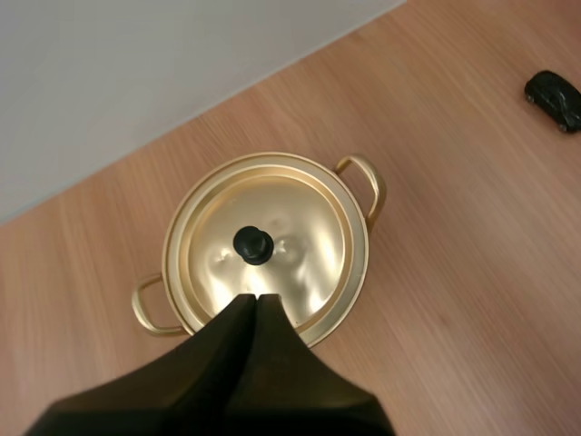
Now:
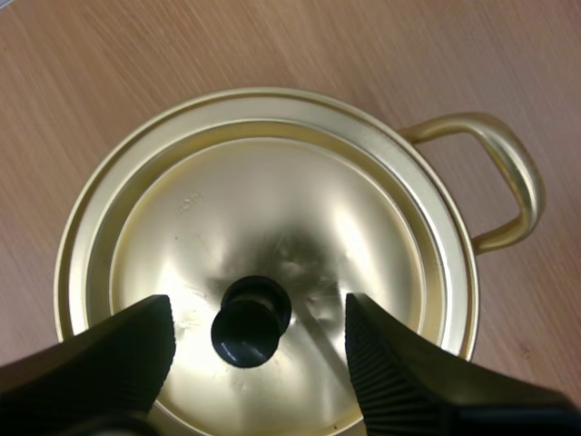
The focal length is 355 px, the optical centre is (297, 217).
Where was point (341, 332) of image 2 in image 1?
[300, 264]
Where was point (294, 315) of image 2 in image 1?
[275, 251]
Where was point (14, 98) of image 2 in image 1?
[153, 177]
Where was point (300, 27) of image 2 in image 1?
[300, 138]
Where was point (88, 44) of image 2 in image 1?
[193, 150]
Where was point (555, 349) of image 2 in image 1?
[464, 319]
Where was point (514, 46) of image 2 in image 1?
[414, 141]
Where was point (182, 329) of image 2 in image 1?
[221, 263]
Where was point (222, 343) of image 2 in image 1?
[240, 243]
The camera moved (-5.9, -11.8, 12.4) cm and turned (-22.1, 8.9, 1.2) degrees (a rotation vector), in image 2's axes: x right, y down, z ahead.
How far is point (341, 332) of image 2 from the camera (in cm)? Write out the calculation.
Match in image 1: (300, 264)
Lens distortion: small
Corrected for the turn = (300, 264) rotated by (22.1, -8.9, -1.2) degrees = (243, 125)
Parallax in y = 125 - 332 = -207 px
Pixels from centre = 125 - 217 = -92 px
Depth = (focal length · move down - pixels from centre · move ahead) / parallax = (355 · (-11.8) - (-92) · 12.4) / (-207) = (-4189 - (-1140.8)) / (-207) = -3048.2 / (-207) = 14.7 cm
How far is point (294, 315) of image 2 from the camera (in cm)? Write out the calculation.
Match in image 1: (275, 251)
Lens distortion: small
Corrected for the turn = (275, 251) rotated by (22.1, -8.9, -1.2) degrees = (215, 111)
Parallax in y = 111 - 315 = -204 px
Pixels from centre = 111 - 217 = -106 px
Depth = (focal length · move down - pixels from centre · move ahead) / parallax = (355 · (-11.8) - (-106) · 12.4) / (-204) = (-4189 - (-1314.4)) / (-204) = -2874.6 / (-204) = 14.1 cm
